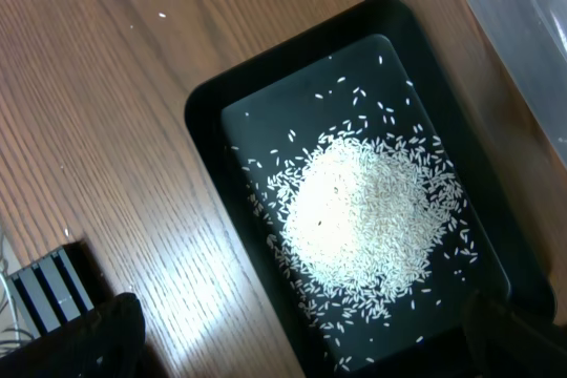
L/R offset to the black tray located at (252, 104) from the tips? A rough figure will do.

Probably 0.04 m to the left.

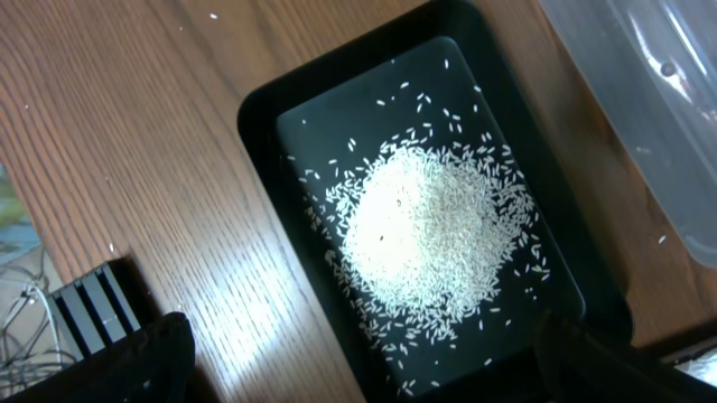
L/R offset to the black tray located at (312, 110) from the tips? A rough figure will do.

Probably 0.04 m to the left.

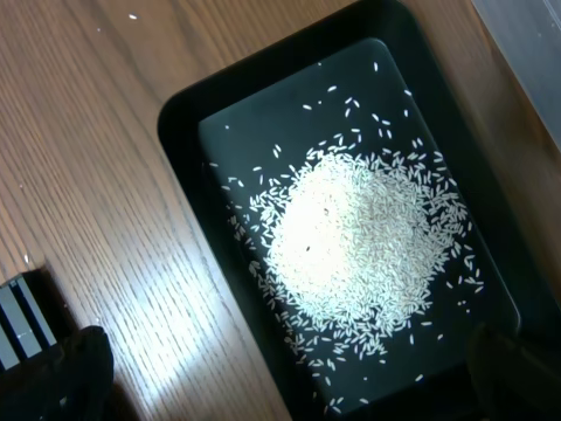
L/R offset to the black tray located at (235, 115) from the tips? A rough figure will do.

Probably 0.04 m to the left.

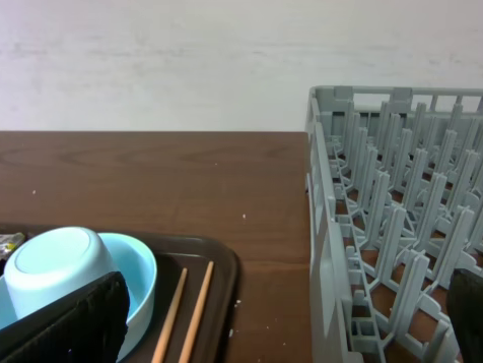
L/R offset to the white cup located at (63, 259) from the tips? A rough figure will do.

Probably 0.14 m to the left.

